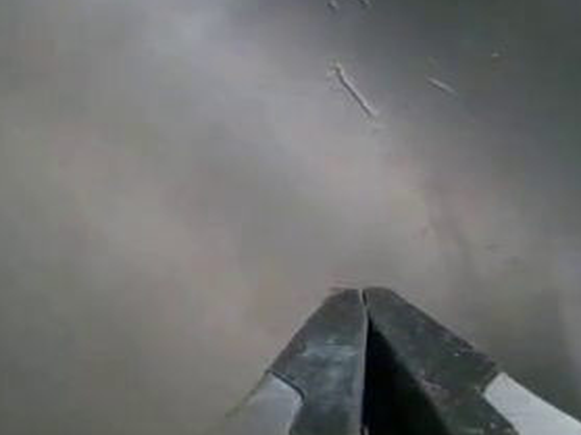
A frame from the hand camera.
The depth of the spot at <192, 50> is 25 centimeters.
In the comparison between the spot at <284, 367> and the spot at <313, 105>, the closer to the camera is the spot at <284, 367>.
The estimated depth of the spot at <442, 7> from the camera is 23 centimeters.
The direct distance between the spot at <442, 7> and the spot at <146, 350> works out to 16 centimeters.
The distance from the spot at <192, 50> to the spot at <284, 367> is 20 centimeters.
